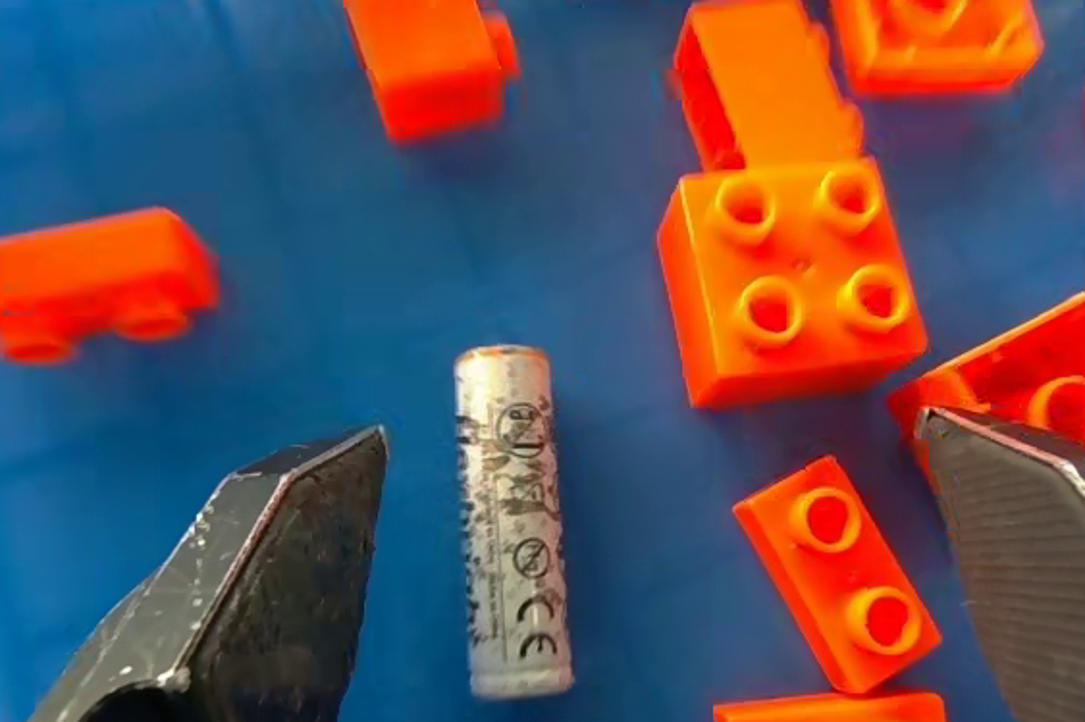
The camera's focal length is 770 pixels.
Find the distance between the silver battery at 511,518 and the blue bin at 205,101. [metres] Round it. 0.09
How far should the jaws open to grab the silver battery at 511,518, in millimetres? 13
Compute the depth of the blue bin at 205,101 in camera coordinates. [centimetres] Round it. 13
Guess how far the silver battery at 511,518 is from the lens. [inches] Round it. 4
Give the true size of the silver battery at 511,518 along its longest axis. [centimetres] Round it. 5
